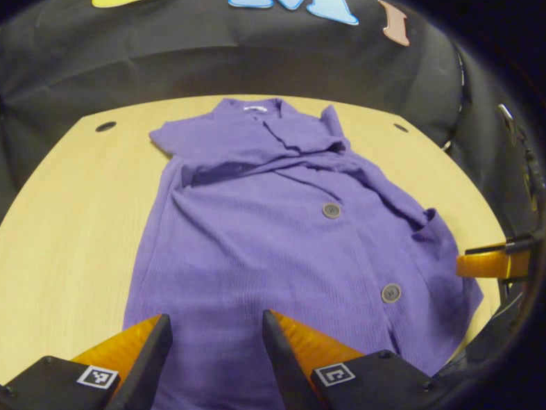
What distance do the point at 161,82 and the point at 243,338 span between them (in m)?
0.75

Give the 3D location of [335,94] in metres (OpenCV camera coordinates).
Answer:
(0.252, -0.448, 0.697)

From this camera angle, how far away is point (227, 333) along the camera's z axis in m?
0.17

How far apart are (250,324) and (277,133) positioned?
36.0 centimetres

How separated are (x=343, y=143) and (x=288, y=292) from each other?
312 mm

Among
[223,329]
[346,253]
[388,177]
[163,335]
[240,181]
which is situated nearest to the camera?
[163,335]

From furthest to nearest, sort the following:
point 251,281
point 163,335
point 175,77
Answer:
point 175,77 > point 251,281 > point 163,335

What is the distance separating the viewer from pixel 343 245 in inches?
10.39

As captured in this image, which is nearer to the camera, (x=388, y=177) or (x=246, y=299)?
(x=246, y=299)

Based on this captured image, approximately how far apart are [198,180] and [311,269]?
0.669 feet

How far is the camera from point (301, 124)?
0.45m

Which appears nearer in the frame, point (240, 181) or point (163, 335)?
point (163, 335)

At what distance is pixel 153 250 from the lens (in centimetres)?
21.4

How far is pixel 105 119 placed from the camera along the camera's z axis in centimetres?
48.0

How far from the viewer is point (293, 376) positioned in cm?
6.9

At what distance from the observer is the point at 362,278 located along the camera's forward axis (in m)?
0.23

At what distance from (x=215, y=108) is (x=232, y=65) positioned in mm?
229

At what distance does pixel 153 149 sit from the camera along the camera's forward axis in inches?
14.52

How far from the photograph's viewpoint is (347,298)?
8.27 inches

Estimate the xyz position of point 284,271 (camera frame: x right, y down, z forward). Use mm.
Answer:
(15, 78, 224)

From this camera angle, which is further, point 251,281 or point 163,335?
point 251,281

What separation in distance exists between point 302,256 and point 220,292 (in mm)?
100

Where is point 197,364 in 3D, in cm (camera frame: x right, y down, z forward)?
(-5.5, 15.5, 13.6)
